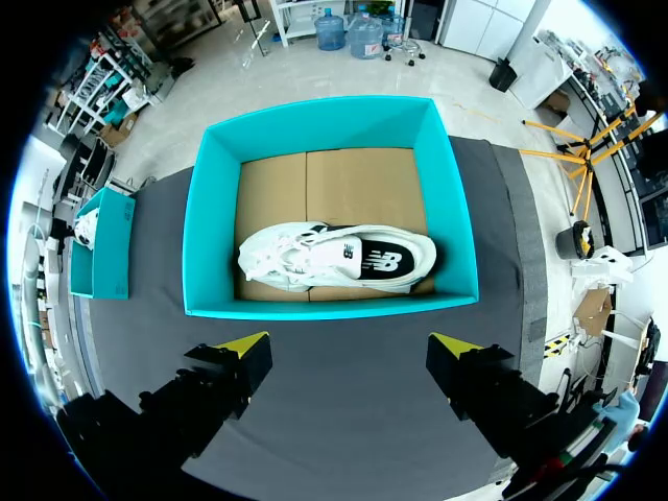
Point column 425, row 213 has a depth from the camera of 36.9 centimetres.
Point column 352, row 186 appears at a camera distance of 37.8 centimetres.
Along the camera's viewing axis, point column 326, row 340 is 35.2 centimetres out.
